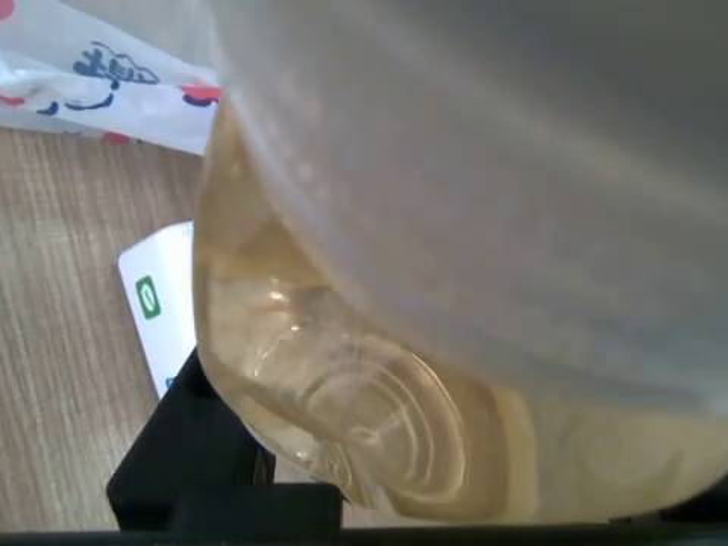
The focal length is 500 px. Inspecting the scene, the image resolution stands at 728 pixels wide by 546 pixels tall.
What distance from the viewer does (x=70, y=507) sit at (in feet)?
0.66

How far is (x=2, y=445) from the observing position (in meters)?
0.19

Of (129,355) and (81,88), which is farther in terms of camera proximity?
(129,355)

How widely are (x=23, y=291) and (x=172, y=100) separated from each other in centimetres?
10.1

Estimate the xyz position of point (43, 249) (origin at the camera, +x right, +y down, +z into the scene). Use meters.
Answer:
(-0.139, -0.010, 0.216)

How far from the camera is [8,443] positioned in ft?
0.63

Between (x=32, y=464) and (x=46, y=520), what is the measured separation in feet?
0.07

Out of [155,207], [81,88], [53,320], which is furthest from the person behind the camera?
[155,207]

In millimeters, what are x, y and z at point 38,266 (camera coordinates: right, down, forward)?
(-139, -3, 213)

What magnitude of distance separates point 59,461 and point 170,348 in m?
0.06

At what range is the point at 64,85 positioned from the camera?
175 mm

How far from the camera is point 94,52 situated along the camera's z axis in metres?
0.24

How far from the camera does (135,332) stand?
231mm

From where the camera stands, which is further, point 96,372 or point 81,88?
point 96,372

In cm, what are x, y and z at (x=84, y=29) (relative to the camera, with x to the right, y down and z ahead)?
(-13.7, -11.9, 24.2)

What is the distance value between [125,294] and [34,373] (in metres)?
0.05

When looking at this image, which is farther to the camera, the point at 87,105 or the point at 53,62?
the point at 53,62

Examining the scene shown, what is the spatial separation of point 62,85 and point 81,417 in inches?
5.22

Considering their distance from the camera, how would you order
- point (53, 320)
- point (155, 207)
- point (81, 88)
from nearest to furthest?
point (81, 88) → point (53, 320) → point (155, 207)

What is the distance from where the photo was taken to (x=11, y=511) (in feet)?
0.62

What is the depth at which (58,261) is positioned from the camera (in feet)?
0.72

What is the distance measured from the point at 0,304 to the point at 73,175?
0.216 feet

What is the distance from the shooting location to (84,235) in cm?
22.7
